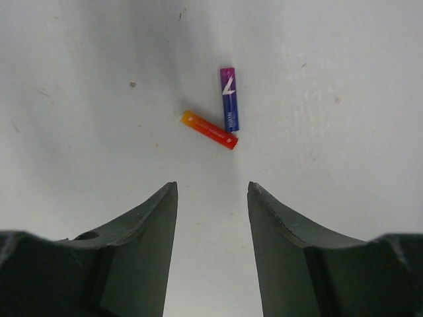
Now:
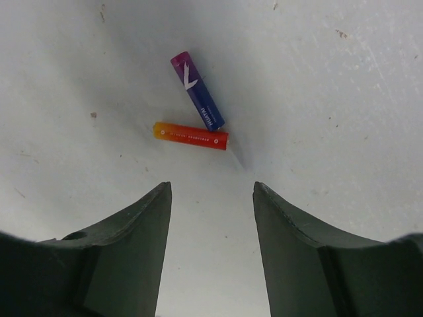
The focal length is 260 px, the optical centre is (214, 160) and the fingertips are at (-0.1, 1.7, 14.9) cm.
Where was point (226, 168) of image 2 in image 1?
[226, 164]
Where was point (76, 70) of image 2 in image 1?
[136, 45]
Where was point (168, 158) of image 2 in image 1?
[183, 141]
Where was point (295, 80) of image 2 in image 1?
[298, 118]
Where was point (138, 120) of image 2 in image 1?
[170, 103]
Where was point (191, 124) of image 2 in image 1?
[212, 121]
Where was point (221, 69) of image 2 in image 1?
[252, 90]
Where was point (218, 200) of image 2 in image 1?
[207, 189]
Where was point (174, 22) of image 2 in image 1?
[233, 43]
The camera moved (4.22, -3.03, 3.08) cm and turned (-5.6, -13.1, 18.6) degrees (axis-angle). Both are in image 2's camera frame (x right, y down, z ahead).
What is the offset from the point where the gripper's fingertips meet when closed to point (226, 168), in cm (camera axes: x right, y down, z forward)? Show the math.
In image 1: (226, 164)
Lens distortion: small
With the camera's turn undone = (226, 164) rotated by (5.6, 13.1, -18.6) degrees = (283, 124)
Parallax in x = 283 − 226 = 57 px
Pixels from centre = 283 − 214 = 69 px
Depth = (focal length × move right − pixels from centre × move ahead) / parallax = (260 × 4.22 − 69 × 3.08) / 57 = (1097.2 − 212.52) / 57 = 884.68 / 57 = 15.5 cm
Right of the camera = (x − centre x) × depth / focal length = (226 − 214) × 15.5 / 260 = 0.7 cm
Down from the camera = (y − centre y) × depth / focal length = (168 − 160) × 15.5 / 260 = 0.5 cm
From the fingertips = (right, down, depth) − fingertips = (0.7, 0.5, 15.5) − (-0.1, 1.7, 14.9) = (0.8, -1.2, 0.6) cm
Would closing now pinch that exact spot? maybe
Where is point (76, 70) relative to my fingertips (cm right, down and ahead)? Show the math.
In image 1: (136, 45)
Lens distortion: small
With the camera's turn undone = (136, 45) rotated by (5.6, 13.1, -18.6) degrees = (159, 43)
Parallax in x = 159 − 76 = 83 px
Pixels from centre = 159 − 214 = -55 px
Depth = (focal length × move right − pixels from centre × move ahead) / parallax = (260 × 4.22 − (-55) × 3.08) / 83 = (1097.2 − (-169.4)) / 83 = 1266.6 / 83 = 15.3 cm
Right of the camera ≈ -8.3 cm
Down from the camera ≈ -5.3 cm
From the fingertips = (right, down, depth) − fingertips = (-8.3, -5.3, 15.3) − (-0.1, 1.7, 14.9) = (-8.2, -7.0, 0.4) cm
Would closing now pinch that exact spot? no
